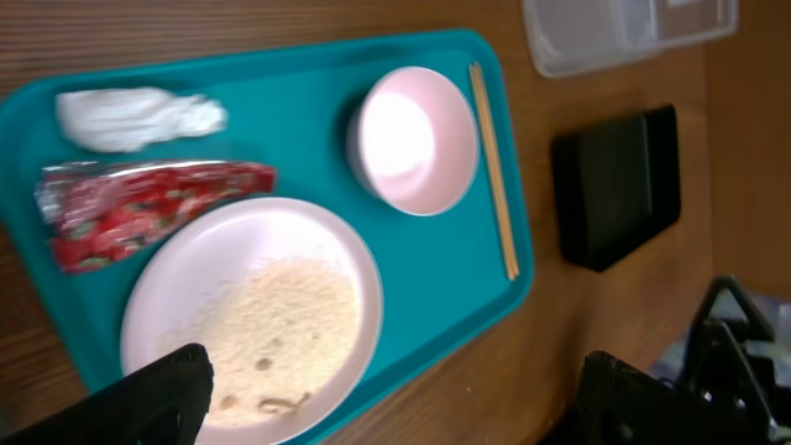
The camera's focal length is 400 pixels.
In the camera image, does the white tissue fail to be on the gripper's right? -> Yes
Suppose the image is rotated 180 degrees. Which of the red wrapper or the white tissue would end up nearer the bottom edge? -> The white tissue
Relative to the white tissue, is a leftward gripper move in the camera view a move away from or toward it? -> Toward
